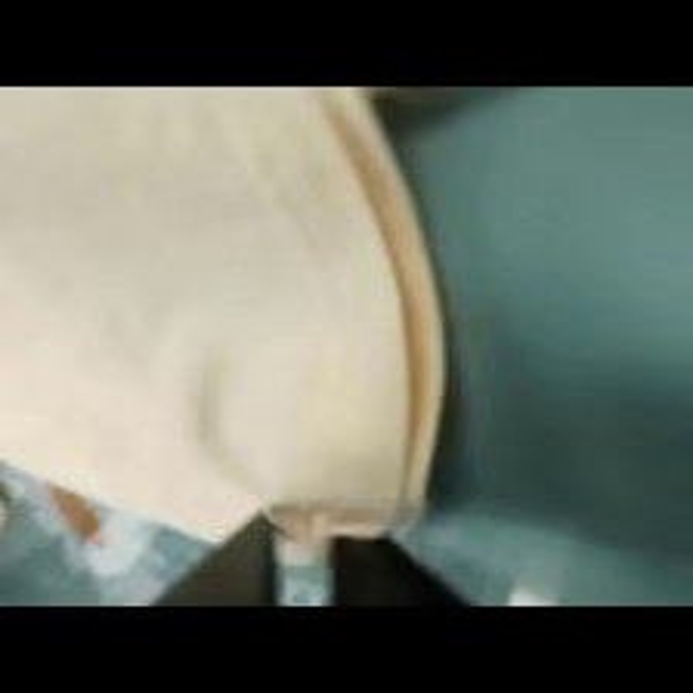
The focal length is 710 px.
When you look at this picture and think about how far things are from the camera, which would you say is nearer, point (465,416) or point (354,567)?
point (465,416)
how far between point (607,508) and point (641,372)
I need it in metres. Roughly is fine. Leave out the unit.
0.03
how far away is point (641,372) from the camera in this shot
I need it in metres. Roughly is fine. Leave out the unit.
0.11
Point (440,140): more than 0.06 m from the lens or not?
Yes.
